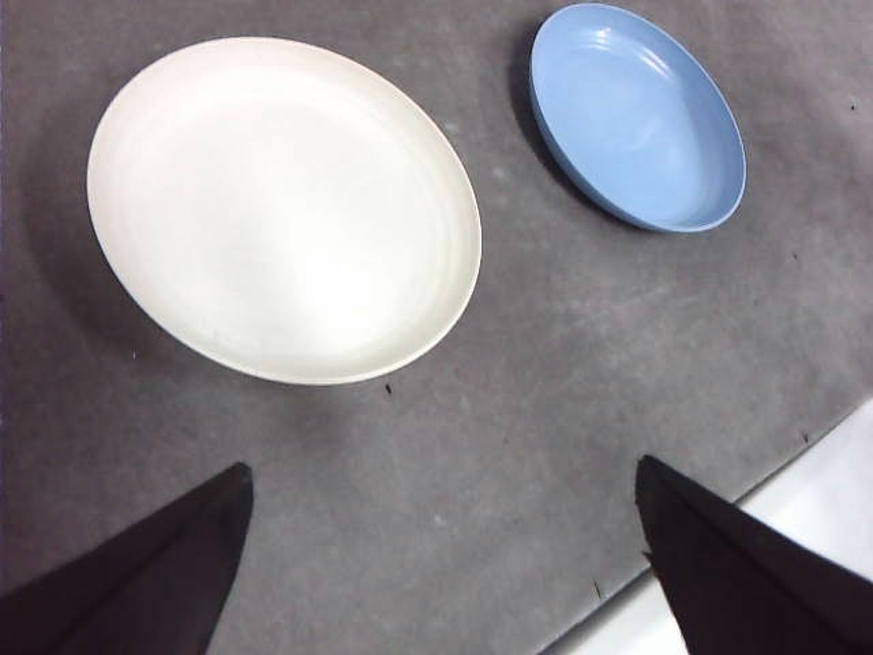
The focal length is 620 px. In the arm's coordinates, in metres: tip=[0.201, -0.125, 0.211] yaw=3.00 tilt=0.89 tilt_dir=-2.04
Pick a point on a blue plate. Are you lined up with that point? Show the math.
Blue plate: at (634, 119)
Where the gripper would land, going straight down: (295, 572)
Gap right in the picture ≈ 0.231 m
Gap up in the picture ≈ 0.344 m
Picture right, in the arm's axes = (cos(yaw), sin(yaw)) = (cos(3.00), sin(3.00)) = (-0.990, 0.141)
Picture up, in the arm's axes = (-sin(yaw), cos(yaw)) = (-0.141, -0.990)
Move = gap right · picture right + gap up · picture up = 0.231 · (-0.990, 0.141) + 0.344 · (-0.141, -0.990) = (-0.277, -0.308) m
Target = tip + move = (0.201, -0.125) + (-0.277, -0.308) = (-0.076, -0.433) m
Distance to move = √((-0.277)² + (-0.308)²) = 0.414 m
Lined up (within 0.02 m)? 0.414 ≥ 0.02, so no
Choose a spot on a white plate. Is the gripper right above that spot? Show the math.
White plate: at (287, 217)
Where the gripper would land, going straight down: (295, 572)
Gap right in the picture ≈ -0.026 m
Gap up in the picture ≈ 0.180 m
Picture right, in the arm's axes = (cos(yaw), sin(yaw)) = (cos(3.00), sin(3.00)) = (-0.990, 0.141)
Picture up, in the arm's axes = (-sin(yaw), cos(yaw)) = (-0.141, -0.990)
Move = gap right · picture right + gap up · picture up = -0.026 · (-0.990, 0.141) + 0.180 · (-0.141, -0.990) = (0.000, -0.182) m
Target = tip + move = (0.201, -0.125) + (0.000, -0.182) = (0.201, -0.307) m
Distance to move = √(0.000² + (-0.182)²) = 0.182 m
Lined up (within 0.02 m)? 0.182 ≥ 0.02, so no
